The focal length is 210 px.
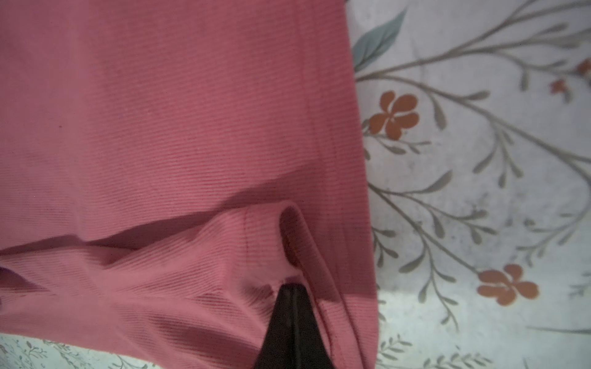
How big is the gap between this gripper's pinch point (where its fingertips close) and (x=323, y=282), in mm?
18

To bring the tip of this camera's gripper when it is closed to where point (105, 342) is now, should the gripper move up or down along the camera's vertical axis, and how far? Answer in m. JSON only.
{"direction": "down", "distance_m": 0.067}

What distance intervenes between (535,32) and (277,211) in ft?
0.300

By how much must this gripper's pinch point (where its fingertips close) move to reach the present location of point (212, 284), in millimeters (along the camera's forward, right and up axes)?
(4, -38, 4)

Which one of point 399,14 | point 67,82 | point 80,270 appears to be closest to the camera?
point 399,14

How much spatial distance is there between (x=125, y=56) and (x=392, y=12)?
94 millimetres

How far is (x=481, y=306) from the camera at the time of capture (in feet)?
0.280

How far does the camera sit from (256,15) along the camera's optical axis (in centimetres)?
6.7

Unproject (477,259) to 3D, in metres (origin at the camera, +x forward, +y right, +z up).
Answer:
(0.080, 0.071, -0.029)

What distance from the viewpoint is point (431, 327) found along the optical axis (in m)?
0.095

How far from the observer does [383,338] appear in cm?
10.3

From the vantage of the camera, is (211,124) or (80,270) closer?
(211,124)

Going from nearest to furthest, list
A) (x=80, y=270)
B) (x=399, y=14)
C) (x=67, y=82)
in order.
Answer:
(x=399, y=14) < (x=67, y=82) < (x=80, y=270)

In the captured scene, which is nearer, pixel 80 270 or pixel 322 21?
pixel 322 21

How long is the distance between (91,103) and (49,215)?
0.079 m

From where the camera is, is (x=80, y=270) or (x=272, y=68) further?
(x=80, y=270)

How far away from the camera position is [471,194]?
7.4 centimetres

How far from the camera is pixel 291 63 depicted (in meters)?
0.069

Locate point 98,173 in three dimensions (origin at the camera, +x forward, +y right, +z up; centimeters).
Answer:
(9.4, -8.9, 0.2)

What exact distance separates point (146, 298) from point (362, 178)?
5.15 inches

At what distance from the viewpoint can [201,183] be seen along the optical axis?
0.086 meters

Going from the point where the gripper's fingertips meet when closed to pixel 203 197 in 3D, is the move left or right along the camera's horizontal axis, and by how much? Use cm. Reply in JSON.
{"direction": "left", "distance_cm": 3.8}

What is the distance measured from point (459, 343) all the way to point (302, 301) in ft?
0.253

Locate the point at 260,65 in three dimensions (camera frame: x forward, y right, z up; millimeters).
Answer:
(70, -11, 36)

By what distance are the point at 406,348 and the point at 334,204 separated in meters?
0.082

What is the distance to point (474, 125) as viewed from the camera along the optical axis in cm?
6.8

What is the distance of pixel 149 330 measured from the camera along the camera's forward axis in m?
0.128
